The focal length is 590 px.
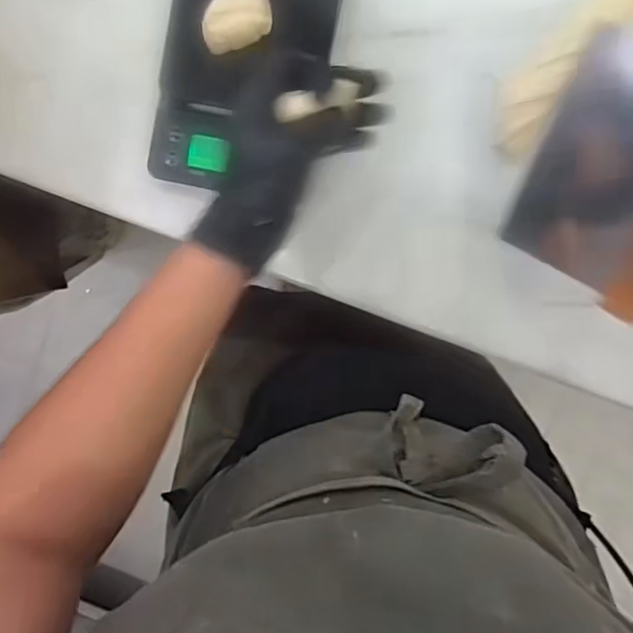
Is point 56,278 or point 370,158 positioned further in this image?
point 56,278

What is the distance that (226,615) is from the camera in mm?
252

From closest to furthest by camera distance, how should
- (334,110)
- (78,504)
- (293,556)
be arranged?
(293,556) < (78,504) < (334,110)

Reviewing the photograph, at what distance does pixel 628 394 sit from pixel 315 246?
25.4 cm

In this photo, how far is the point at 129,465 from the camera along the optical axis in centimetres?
35.4

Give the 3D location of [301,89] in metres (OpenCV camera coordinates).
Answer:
(-0.010, -0.142, 0.352)

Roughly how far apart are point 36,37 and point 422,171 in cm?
33.7

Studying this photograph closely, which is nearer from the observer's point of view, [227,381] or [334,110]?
[334,110]

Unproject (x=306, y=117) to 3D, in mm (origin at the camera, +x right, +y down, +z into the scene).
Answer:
(-7, -126, 358)

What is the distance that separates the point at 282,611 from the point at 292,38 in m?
0.366

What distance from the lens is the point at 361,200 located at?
464mm

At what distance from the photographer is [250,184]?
36.8 centimetres

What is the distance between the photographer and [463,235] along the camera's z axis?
1.535ft

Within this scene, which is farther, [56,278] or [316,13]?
[56,278]

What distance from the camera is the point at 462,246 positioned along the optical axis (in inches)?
18.52

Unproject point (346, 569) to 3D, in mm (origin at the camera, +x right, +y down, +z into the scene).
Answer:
(12, 115, 291)

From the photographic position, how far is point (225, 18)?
39.3cm

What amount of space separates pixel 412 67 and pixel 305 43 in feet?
0.287

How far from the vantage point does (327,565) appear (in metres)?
0.290

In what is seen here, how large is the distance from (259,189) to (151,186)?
0.550 feet

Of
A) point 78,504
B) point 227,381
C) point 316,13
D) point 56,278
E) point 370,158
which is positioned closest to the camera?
point 78,504

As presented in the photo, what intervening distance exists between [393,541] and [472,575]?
3.7 centimetres

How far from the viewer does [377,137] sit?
1.487 feet
